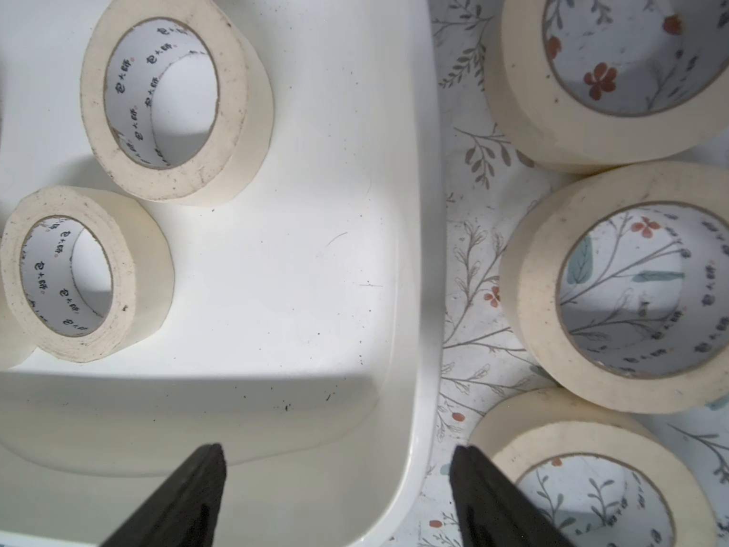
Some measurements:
Question: need width of the roll located at (80, 332)
[centimetres] Number only.
Answer: 12.6

